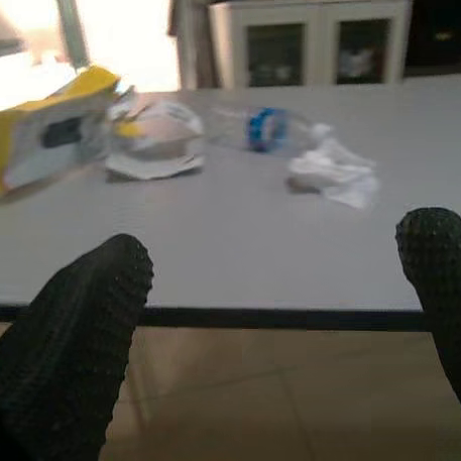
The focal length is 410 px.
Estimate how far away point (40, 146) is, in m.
0.400
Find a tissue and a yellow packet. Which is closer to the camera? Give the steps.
Tissue: pixel (335, 174), depth ~ 33.5 cm
Yellow packet: pixel (35, 134), depth ~ 38.7 cm
Depths: 33.5 < 38.7
Answer: tissue
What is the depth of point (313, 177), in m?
0.339
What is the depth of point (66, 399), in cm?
6.1
